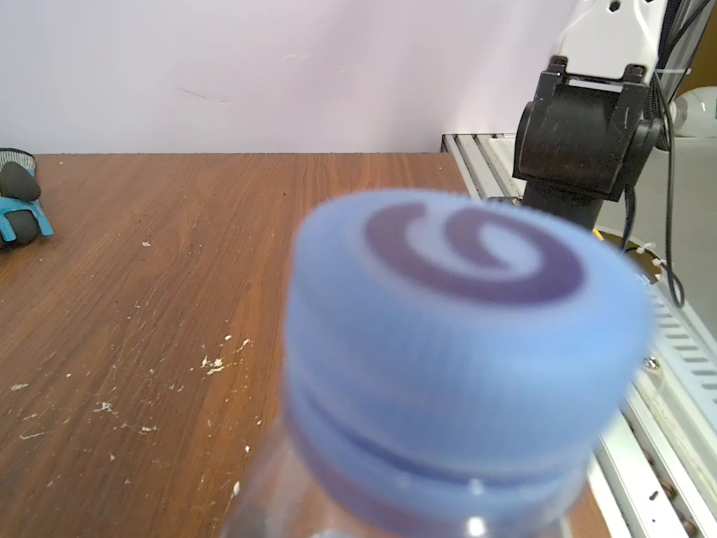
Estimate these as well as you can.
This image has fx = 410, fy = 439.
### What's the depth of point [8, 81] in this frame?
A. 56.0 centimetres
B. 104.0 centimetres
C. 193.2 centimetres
A

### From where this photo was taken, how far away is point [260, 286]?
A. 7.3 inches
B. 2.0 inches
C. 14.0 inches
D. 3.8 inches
C

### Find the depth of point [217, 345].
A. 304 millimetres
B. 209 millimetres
A

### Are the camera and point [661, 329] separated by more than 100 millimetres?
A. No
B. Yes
B

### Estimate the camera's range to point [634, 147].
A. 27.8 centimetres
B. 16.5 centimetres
A

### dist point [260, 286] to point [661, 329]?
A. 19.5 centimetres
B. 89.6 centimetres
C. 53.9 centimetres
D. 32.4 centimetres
D

